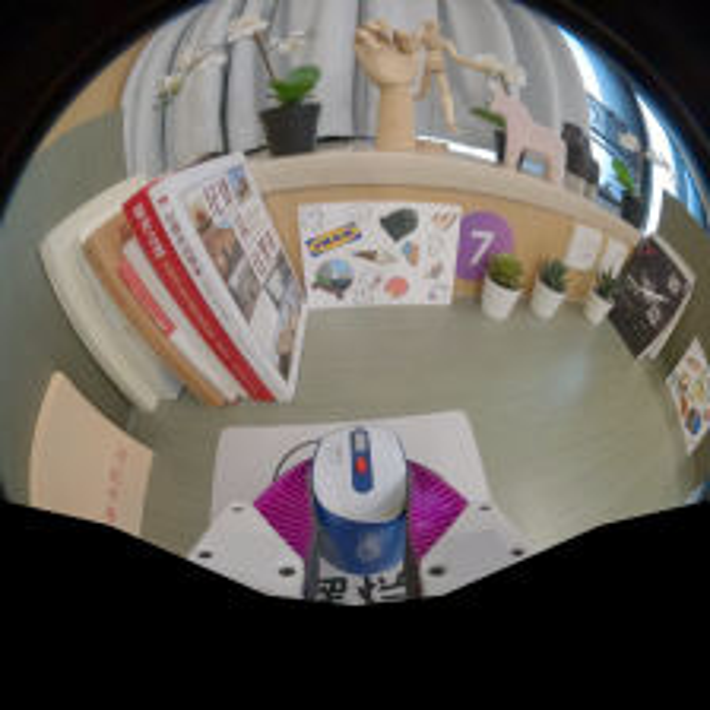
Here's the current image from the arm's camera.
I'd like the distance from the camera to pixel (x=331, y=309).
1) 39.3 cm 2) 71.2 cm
1
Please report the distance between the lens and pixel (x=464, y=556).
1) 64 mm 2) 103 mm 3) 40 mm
1
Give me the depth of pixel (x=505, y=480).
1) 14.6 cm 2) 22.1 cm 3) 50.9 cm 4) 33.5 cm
2
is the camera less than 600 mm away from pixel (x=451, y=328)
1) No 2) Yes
2
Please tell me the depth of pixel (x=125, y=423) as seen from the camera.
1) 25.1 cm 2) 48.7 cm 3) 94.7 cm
1
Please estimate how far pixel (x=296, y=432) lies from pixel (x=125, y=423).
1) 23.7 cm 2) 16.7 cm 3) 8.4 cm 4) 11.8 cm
1
